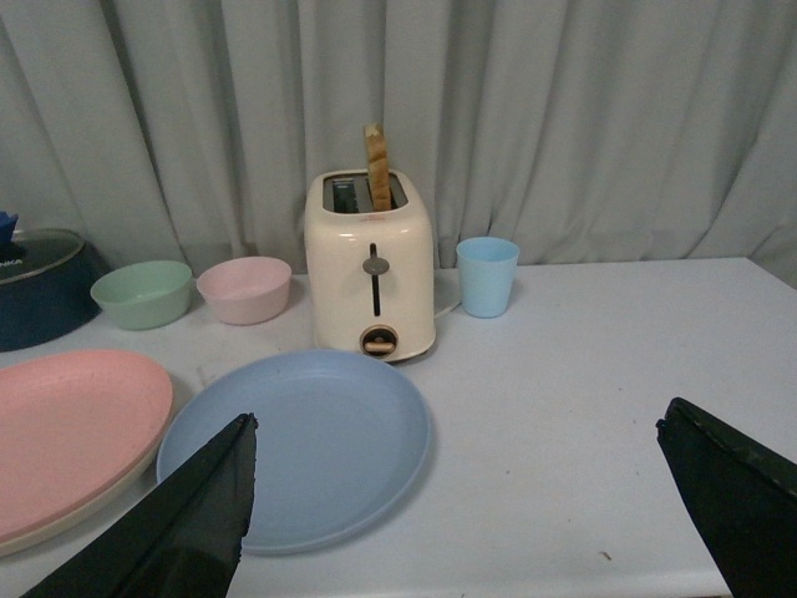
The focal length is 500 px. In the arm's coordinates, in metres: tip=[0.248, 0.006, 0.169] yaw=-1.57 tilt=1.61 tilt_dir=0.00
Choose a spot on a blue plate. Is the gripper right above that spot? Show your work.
Blue plate: pixel (344, 424)
Spot straight below the gripper: below the image
Error right in the image ≈ -0.065 m
Error up in the image ≈ 0.285 m
Image right, in the arm's axes = (cos(yaw), sin(yaw)) = (cos(-1.57), sin(-1.57)) = (0.001, -1.000)
Image up, in the arm's axes = (-sin(yaw), cos(yaw)) = (1.000, 0.001)
Move = error right * image right + error up * image up = -0.065 * (0.001, -1.000) + 0.285 * (1.000, 0.001) = (0.285, 0.065) m
Target = tip + move = (0.248, 0.006) + (0.285, 0.065) = (0.533, 0.071) m
Distance to move = sqrt(0.285^2 + 0.065^2) = 0.292 m
Lined up (within 0.02 m)? 0.292 >= 0.02, so no
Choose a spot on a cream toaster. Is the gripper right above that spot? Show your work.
Cream toaster: pixel (369, 256)
Spot straight below the gripper: below the image
Error right in the image ≈ -0.039 m
Error up in the image ≈ 0.361 m
Image right, in the arm's axes = (cos(yaw), sin(yaw)) = (cos(-1.57), sin(-1.57)) = (0.001, -1.000)
Image up, in the arm's axes = (-sin(yaw), cos(yaw)) = (1.000, 0.001)
Move = error right * image right + error up * image up = -0.039 * (0.001, -1.000) + 0.361 * (1.000, 0.001) = (0.361, 0.039) m
Target = tip + move = (0.248, 0.006) + (0.361, 0.039) = (0.609, 0.045) m
Distance to move = sqrt(0.361^2 + 0.039^2) = 0.363 m
Lined up (within 0.02 m)? 0.363 >= 0.02, so no
